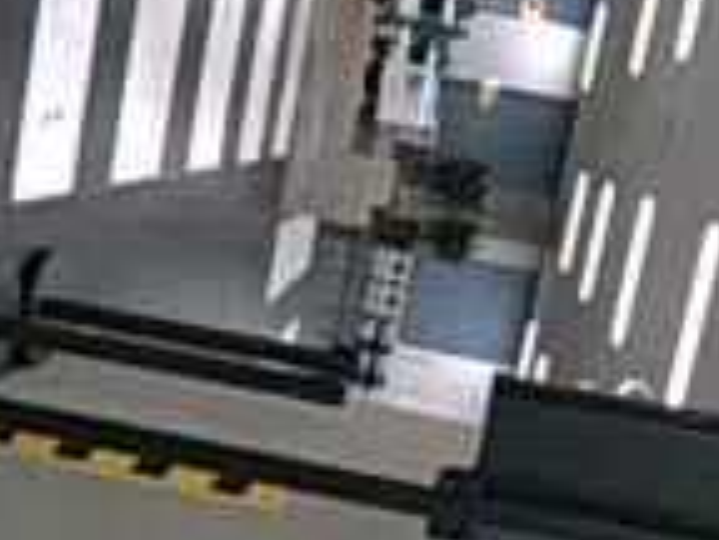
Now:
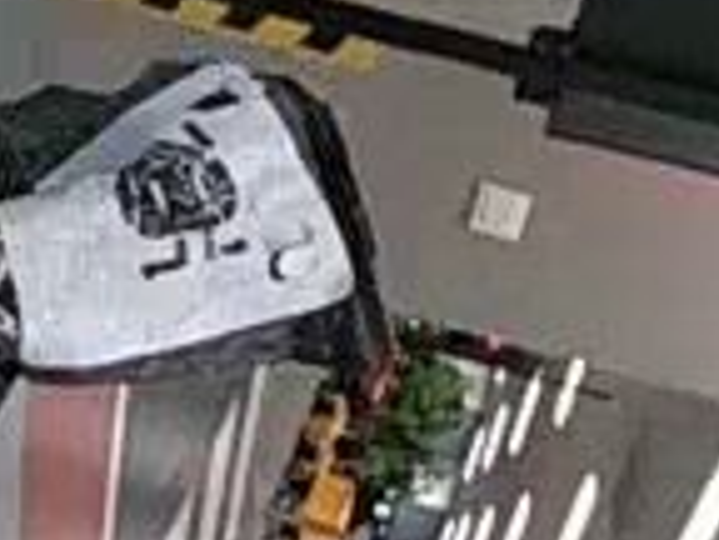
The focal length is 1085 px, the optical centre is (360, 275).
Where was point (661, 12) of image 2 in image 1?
[554, 449]
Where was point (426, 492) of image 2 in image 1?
out of view
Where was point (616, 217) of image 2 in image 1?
out of view
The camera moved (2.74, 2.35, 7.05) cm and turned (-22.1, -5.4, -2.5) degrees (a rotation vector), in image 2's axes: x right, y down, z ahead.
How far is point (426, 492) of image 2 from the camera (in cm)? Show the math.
In image 1: out of view, so can't triangulate
Depth by eye ≈ 918.2 cm
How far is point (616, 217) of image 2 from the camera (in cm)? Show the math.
In image 1: out of view, so can't triangulate
Depth by eye ≈ 250.6 cm
